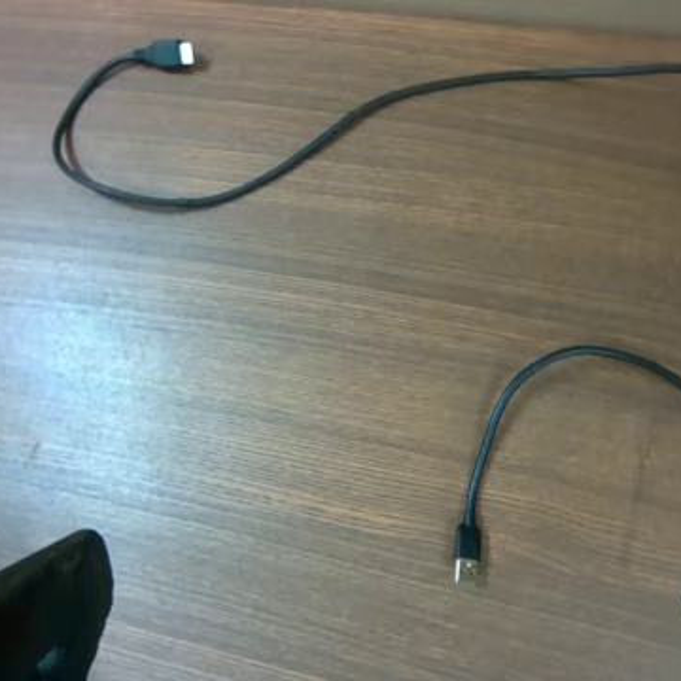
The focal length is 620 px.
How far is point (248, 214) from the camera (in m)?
0.44
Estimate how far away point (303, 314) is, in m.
0.41
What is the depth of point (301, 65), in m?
0.47
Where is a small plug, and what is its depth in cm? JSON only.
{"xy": [466, 530], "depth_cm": 35.2}
